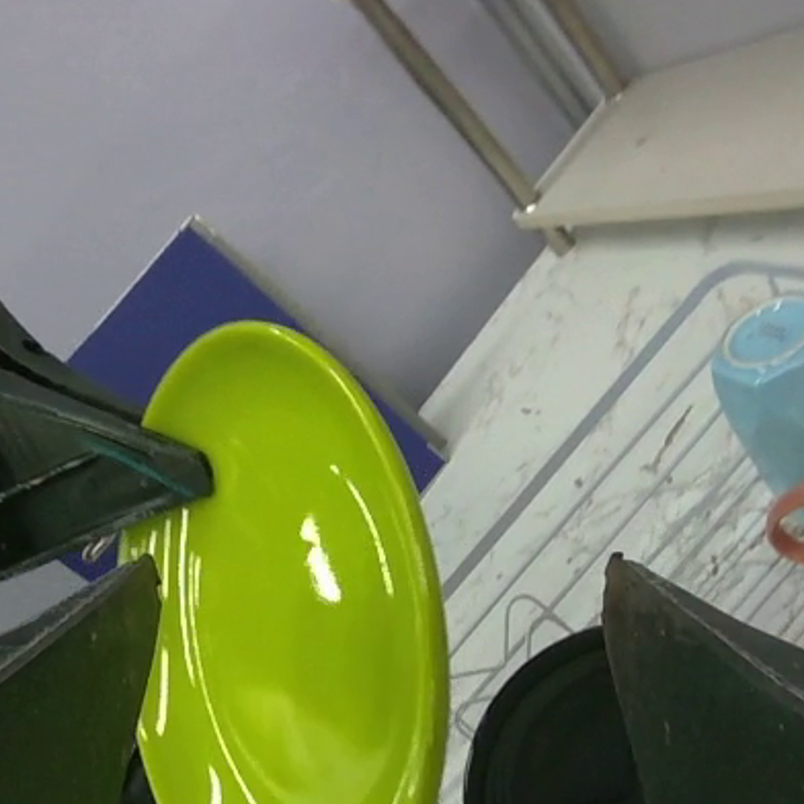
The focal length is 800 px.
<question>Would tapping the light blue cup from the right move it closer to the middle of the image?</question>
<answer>yes</answer>
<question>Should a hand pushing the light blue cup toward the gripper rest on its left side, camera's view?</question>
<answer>no</answer>
